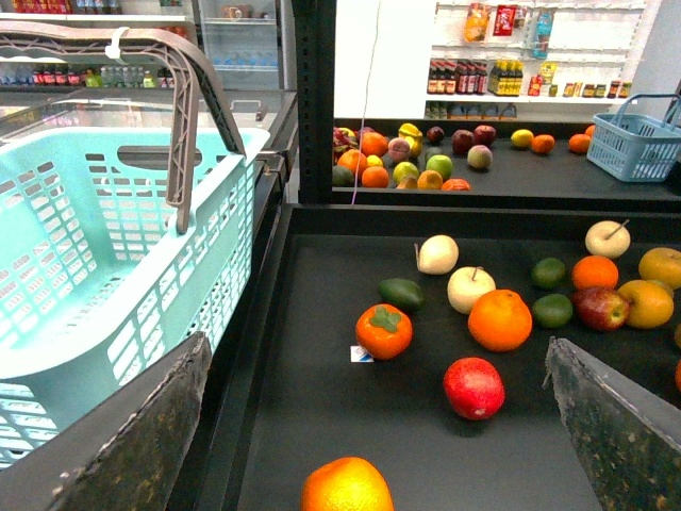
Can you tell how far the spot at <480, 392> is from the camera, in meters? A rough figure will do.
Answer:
Roughly 0.54 m.
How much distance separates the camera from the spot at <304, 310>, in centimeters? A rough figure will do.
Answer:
Around 76 cm.
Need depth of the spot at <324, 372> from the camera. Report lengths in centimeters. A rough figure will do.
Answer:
64 cm, roughly.
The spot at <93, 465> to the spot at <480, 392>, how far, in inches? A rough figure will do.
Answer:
Somewhere around 21 in.
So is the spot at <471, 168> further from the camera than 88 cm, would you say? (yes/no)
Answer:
yes
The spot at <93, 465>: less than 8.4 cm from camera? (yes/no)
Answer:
yes
